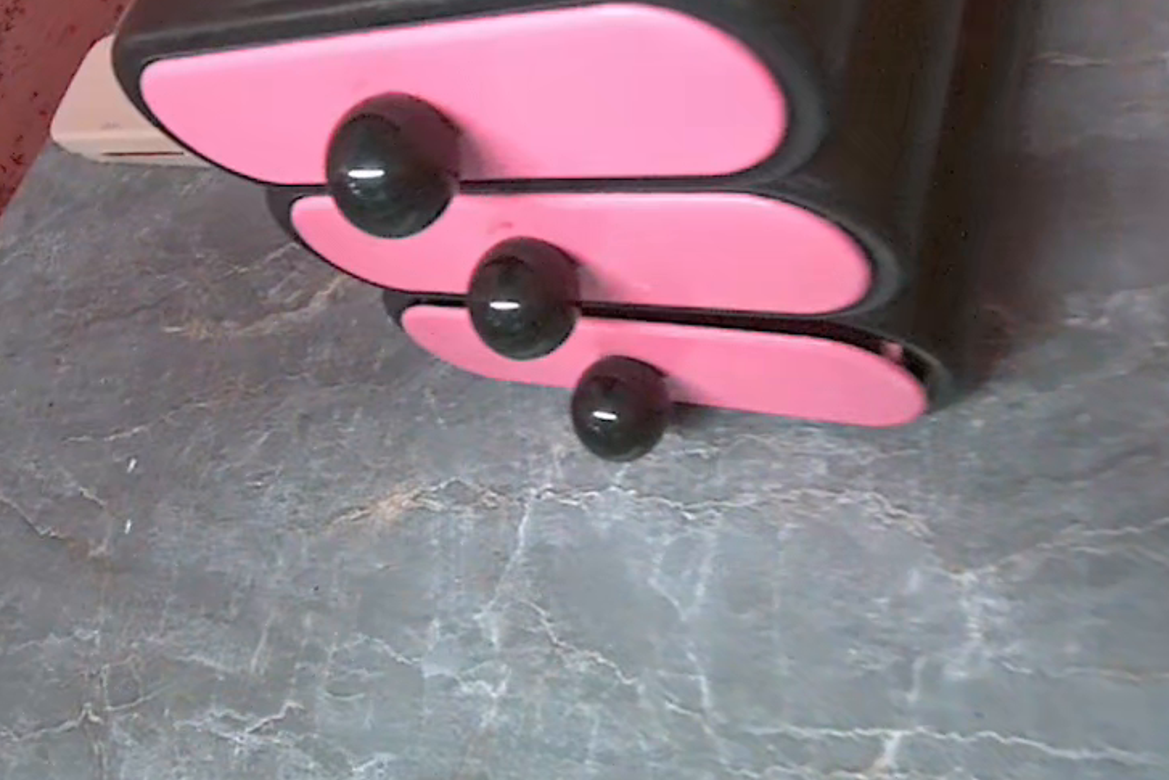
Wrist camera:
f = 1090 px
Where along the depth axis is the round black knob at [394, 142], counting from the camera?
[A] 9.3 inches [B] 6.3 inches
[A]
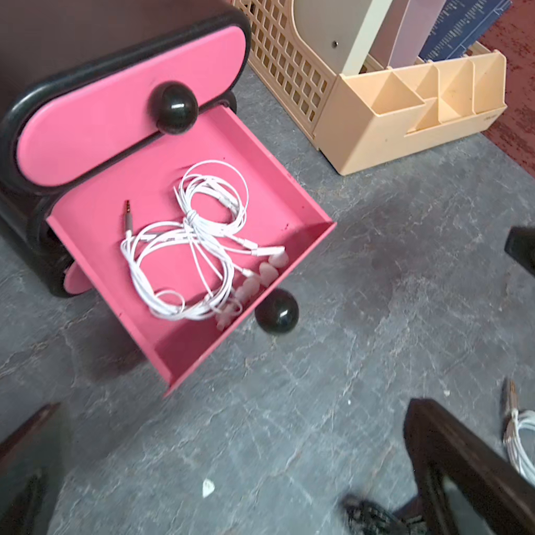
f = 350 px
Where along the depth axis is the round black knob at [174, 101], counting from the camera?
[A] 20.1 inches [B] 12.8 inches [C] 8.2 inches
[C]
